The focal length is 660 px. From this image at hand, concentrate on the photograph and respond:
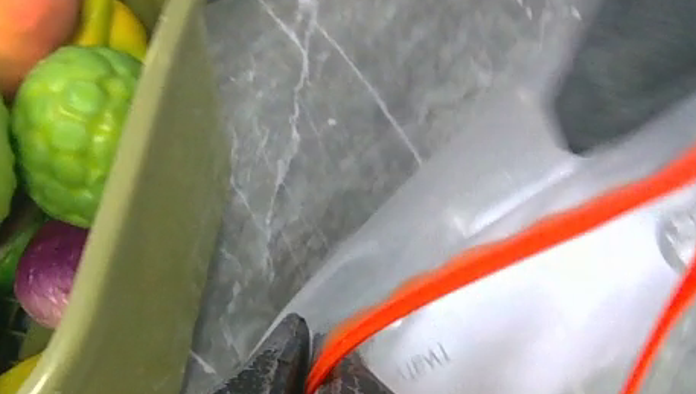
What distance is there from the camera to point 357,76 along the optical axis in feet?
1.436

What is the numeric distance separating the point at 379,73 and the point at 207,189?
162mm

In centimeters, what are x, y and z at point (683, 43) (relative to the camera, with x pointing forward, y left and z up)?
(11.8, -5.9, 2.7)

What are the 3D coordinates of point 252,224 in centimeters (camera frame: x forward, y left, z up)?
(38.4, 5.6, -1.7)

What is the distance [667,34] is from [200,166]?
22.6 cm

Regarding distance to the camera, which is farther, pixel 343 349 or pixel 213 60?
pixel 213 60

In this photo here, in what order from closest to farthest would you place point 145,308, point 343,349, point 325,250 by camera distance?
point 343,349, point 145,308, point 325,250

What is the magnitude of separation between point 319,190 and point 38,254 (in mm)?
167

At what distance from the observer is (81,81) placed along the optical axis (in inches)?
9.50

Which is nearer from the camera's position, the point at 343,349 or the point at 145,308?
the point at 343,349

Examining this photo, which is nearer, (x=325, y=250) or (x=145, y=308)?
(x=145, y=308)

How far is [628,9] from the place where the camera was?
0.122 meters

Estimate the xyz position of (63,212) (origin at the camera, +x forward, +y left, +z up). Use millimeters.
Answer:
(259, 113, -6)

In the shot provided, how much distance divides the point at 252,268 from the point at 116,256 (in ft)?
0.584

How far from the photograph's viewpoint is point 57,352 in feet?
0.563

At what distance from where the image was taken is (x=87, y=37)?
300 mm

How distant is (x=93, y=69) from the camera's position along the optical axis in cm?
24.5

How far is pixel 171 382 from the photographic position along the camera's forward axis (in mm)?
296

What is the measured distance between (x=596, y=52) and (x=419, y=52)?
33.1cm

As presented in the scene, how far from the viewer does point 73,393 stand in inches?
7.29

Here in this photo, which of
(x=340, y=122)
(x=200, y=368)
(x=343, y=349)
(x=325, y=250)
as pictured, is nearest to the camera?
(x=343, y=349)

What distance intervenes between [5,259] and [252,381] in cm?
25.0

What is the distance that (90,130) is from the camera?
0.785 ft
